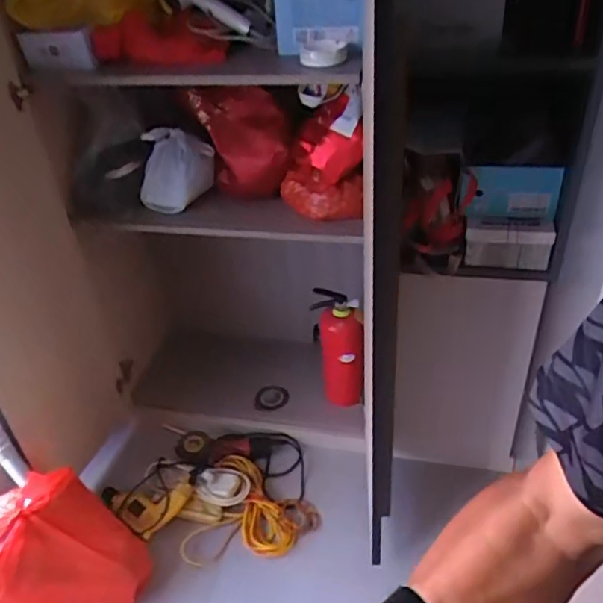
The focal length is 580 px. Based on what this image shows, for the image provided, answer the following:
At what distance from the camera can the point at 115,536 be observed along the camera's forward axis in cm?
132.8

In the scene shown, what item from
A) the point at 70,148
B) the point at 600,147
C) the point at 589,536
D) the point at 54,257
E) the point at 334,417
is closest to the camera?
the point at 589,536

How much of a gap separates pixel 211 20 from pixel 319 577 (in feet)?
4.546

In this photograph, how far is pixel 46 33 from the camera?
109.3cm

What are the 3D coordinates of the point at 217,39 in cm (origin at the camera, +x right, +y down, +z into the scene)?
(-16.0, -50.0, 111.4)

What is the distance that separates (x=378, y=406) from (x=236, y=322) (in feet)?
1.832

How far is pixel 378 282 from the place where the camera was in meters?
1.264

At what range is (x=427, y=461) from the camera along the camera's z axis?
1.606m

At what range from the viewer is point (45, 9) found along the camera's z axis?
1103 millimetres

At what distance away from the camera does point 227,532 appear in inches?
59.01

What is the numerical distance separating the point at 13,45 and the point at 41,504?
0.925 m

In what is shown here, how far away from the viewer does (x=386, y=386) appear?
1.462 m

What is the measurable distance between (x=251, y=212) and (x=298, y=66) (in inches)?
15.63

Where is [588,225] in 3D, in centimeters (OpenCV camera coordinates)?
(59.5, -15.7, 121.3)

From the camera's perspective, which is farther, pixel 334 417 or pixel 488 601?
pixel 334 417

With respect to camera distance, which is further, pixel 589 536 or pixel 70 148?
pixel 70 148

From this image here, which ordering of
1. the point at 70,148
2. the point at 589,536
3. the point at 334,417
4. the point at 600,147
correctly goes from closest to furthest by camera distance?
the point at 589,536
the point at 600,147
the point at 70,148
the point at 334,417

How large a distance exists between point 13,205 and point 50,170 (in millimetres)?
169

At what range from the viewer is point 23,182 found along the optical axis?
4.373ft

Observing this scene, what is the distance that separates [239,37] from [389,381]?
850mm

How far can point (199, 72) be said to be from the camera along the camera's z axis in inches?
46.13

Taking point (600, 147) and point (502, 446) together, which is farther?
point (502, 446)

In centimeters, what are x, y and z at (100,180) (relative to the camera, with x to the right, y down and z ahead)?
(-45.8, -27.6, 133.3)
